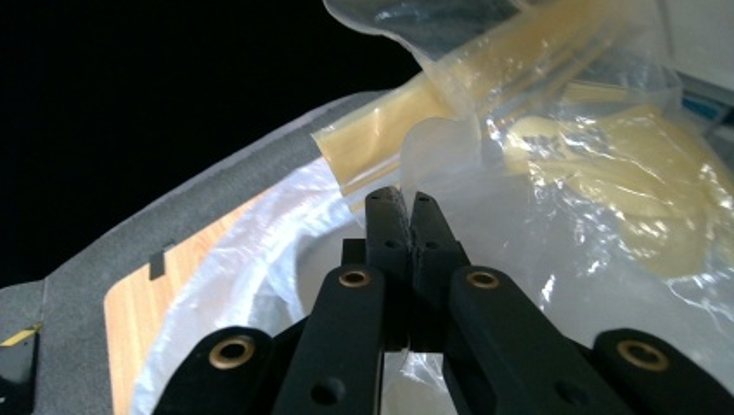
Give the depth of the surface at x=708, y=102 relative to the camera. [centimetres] Its depth is about 14.0cm.
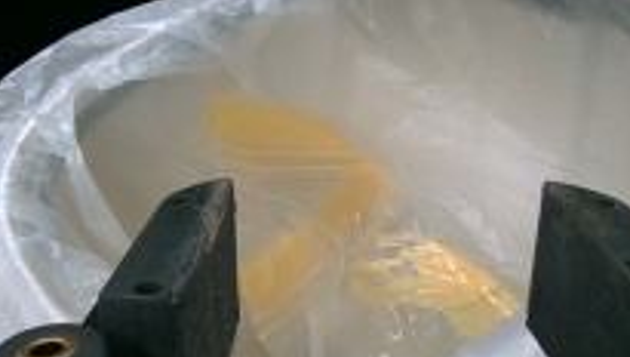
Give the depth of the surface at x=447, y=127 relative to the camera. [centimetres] Its depth is about 30.5cm.
